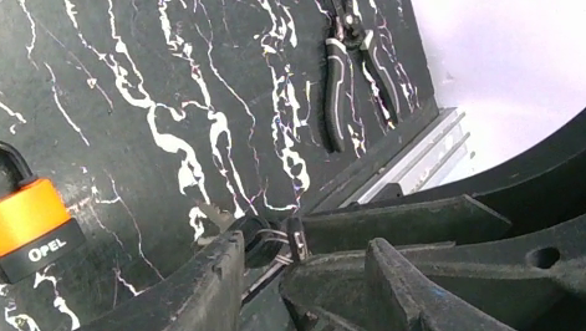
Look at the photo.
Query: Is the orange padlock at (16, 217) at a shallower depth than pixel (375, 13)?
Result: yes
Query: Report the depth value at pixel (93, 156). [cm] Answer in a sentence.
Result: Pixel (93, 156) appears at a camera distance of 33.4 cm.
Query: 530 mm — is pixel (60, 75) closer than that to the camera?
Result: yes
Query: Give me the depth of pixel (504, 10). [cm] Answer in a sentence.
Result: From the viewpoint of this photo, pixel (504, 10) is 60.0 cm away.
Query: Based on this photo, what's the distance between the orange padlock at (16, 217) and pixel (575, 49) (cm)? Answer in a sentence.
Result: Taking depth into account, the orange padlock at (16, 217) and pixel (575, 49) are 55.7 cm apart.
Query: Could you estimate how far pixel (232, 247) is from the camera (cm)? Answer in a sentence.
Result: Pixel (232, 247) is at a depth of 13.3 cm.
